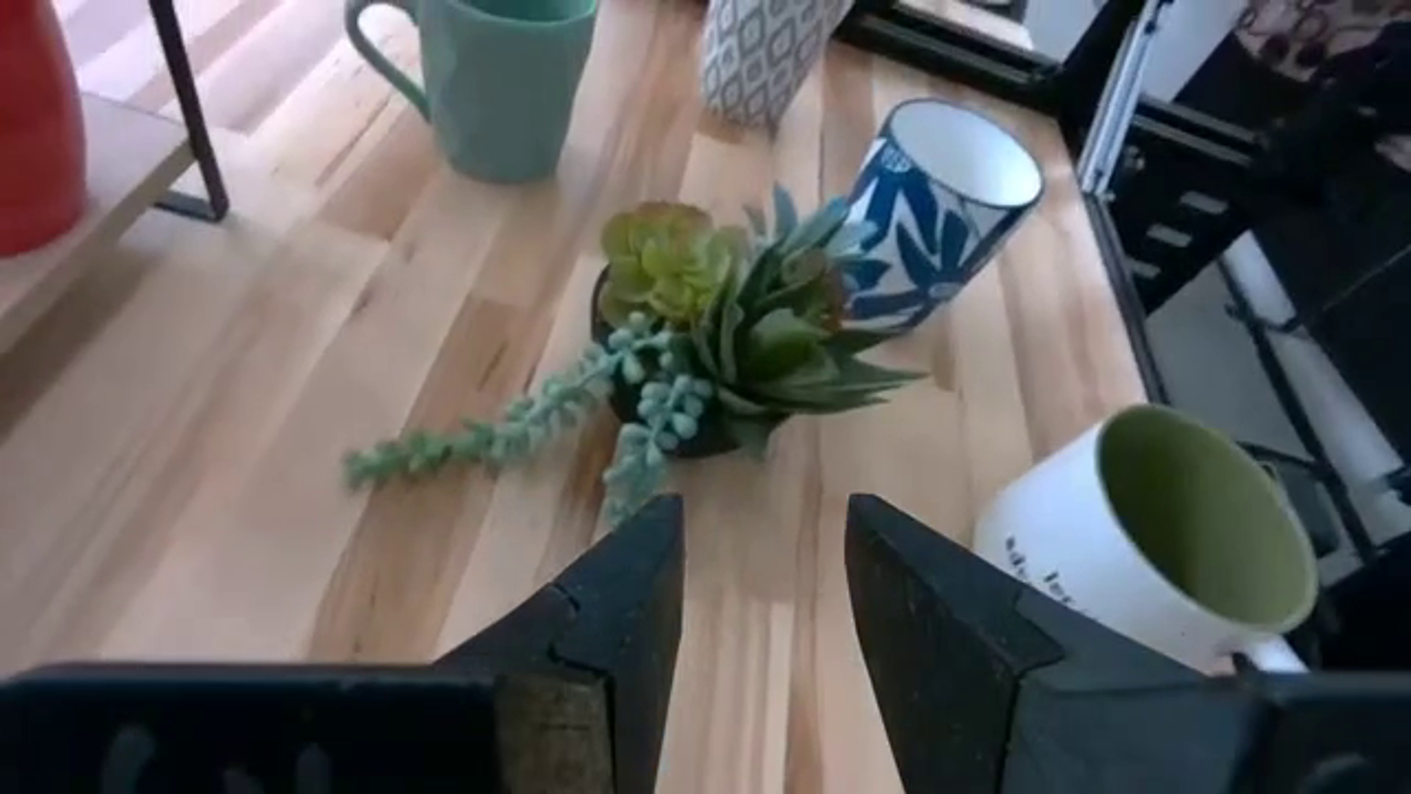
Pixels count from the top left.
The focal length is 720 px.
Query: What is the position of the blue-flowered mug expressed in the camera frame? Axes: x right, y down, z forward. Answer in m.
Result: (0.107, -0.097, 0.320)
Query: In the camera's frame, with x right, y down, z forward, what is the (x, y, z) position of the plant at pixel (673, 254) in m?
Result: (-0.015, -0.060, 0.288)
